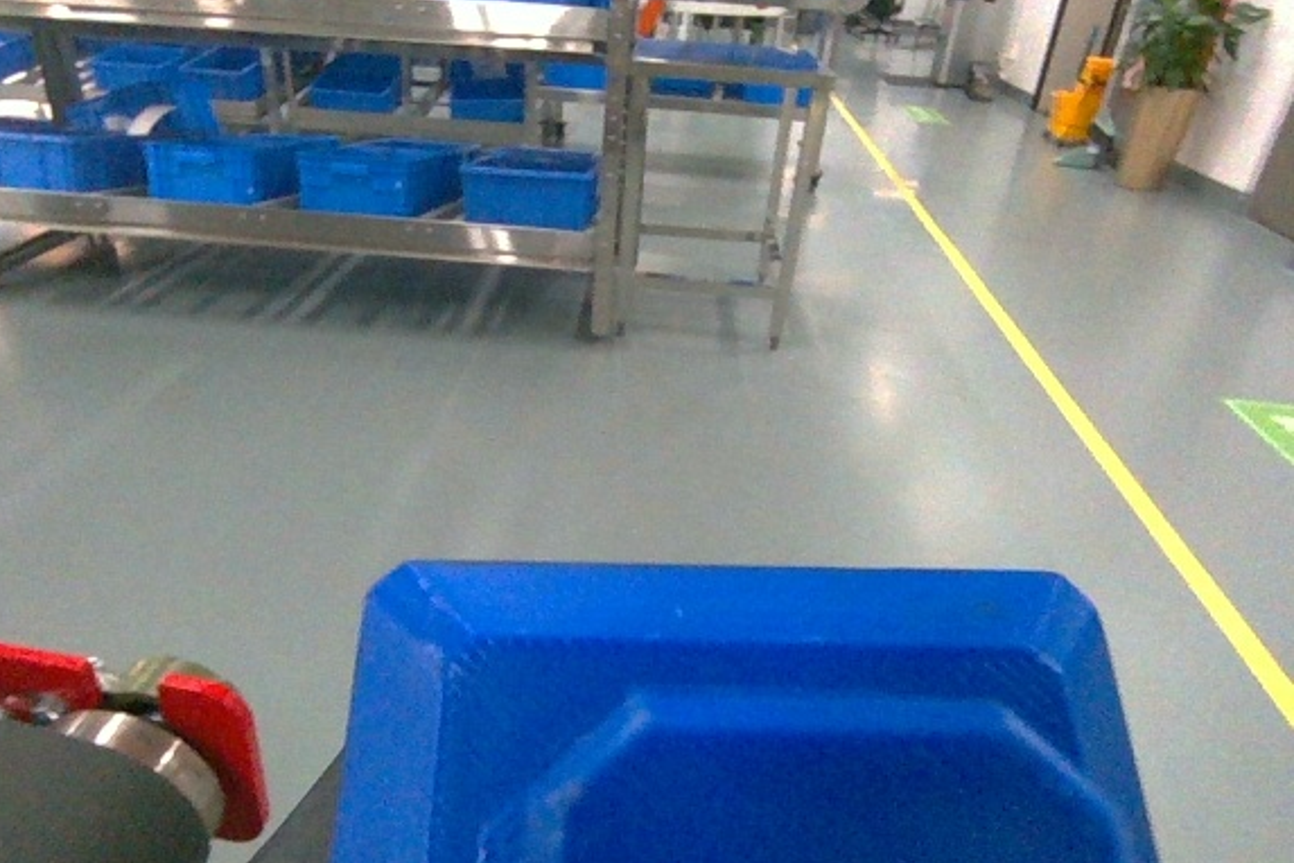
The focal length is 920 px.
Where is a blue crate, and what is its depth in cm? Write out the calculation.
Position in the image: (1, 154)
Endpoints: (46, 188), (50, 129)
Size in the image = √((50 − 46)² + (188 − 129)²) = 59 px
Actual size ≈ 16.0 cm
Distance = focal length × actual size / size in the image = 920 × 16.0 / 59 = 249.5 cm
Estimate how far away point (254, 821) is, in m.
0.408
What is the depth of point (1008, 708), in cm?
6.4
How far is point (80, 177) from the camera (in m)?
2.537
